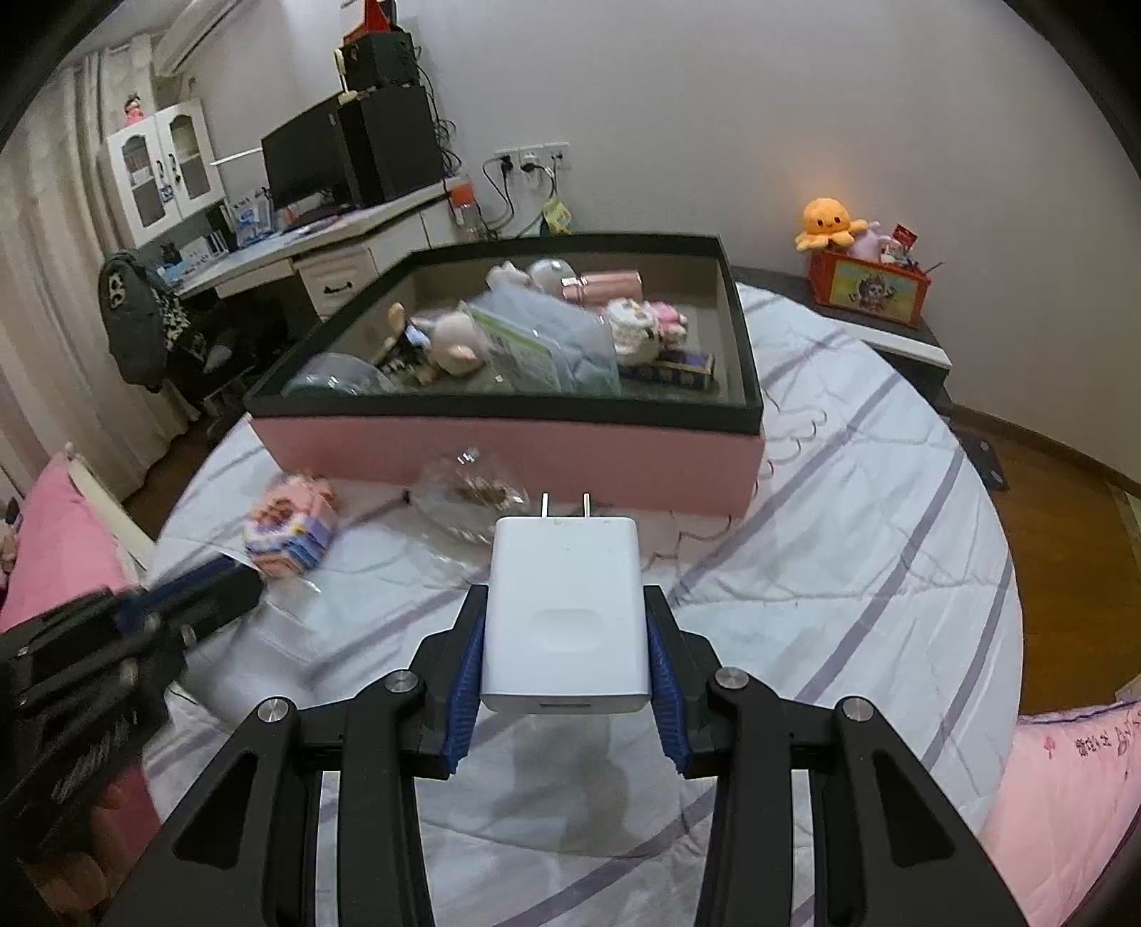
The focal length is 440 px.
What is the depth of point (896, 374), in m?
0.24
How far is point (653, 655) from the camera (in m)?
0.09
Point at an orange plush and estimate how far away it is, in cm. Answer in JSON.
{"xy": [826, 217], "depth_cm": 80.8}
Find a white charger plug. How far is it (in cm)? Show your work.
Position in the image: (564, 632)
Edges: (488, 603), (643, 603)
Size in pixels = 643 - 488 = 155 px
Physical size ≈ 3.7 cm
Depth = focal length * physical size / size in pixels = 440 * 3.7 / 155 = 10.5 cm
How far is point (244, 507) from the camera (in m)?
0.23
